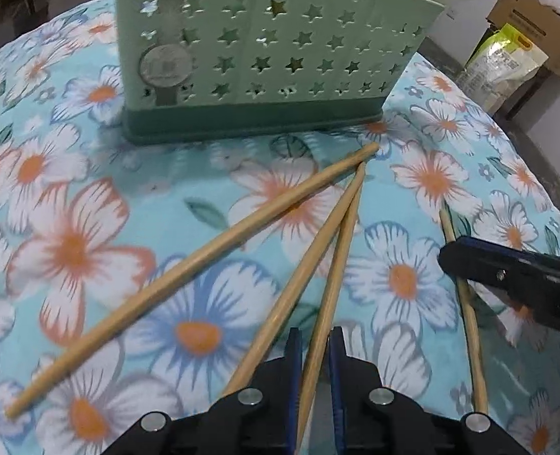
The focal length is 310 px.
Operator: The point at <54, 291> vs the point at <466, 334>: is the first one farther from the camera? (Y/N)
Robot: N
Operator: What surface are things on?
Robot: A light blue floral cloth
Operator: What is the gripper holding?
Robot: Nothing clearly; its fingers are close to wooden sticks
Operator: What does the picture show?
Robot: Several thin wooden sticks lie on a light blue floral cloth in front of a green container with star-shaped holes, with black gripper parts at the bottom and right edges.
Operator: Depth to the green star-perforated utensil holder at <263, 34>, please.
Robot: 12.9 cm
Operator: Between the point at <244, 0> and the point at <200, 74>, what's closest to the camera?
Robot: the point at <244, 0>
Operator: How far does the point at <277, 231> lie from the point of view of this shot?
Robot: 14.2 cm
